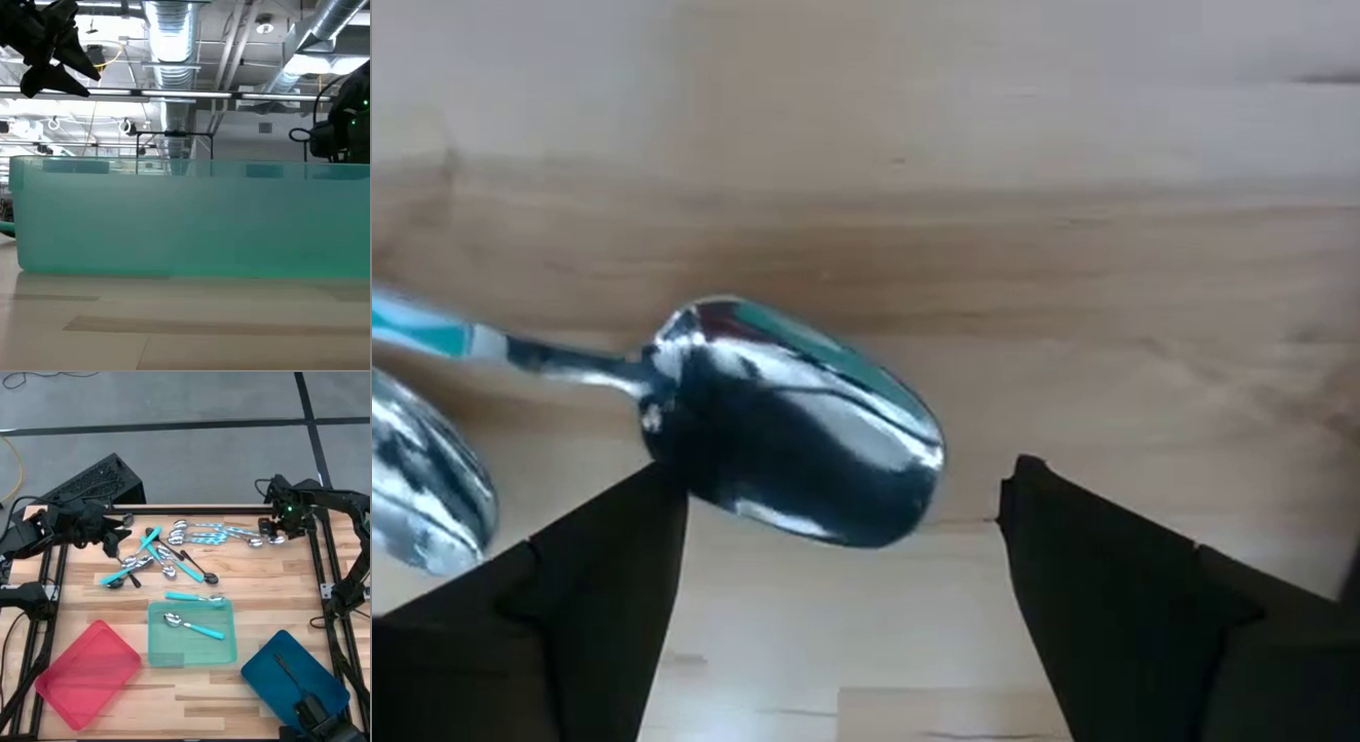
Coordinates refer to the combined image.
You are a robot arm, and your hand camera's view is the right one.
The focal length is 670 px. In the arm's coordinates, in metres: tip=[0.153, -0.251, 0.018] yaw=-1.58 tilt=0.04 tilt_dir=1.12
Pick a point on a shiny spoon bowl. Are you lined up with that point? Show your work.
Shiny spoon bowl: at (794, 450)
Spot straight below the gripper: (846, 473)
Gap right in the picture ≈ -0.009 m
Gap up in the picture ≈ 0.004 m
Picture right, in the arm's axes = (cos(yaw), sin(yaw)) = (cos(-1.58), sin(-1.58)) = (-0.009, -1.000)
Picture up, in the arm's axes = (-sin(yaw), cos(yaw)) = (1.000, -0.009)
Move = gap right × picture right + gap up × picture up = -0.009 × (-0.009, -1.000) + 0.004 × (1.000, -0.009) = (0.004, 0.009) m
New position = tip + move = (0.153, -0.251) + (0.004, 0.009) = (0.157, -0.242) m
Length of the move = √(0.004² + 0.009²) = 0.010 m
Lined up (within 0.02 m)? 0.010 < 0.02, so yes
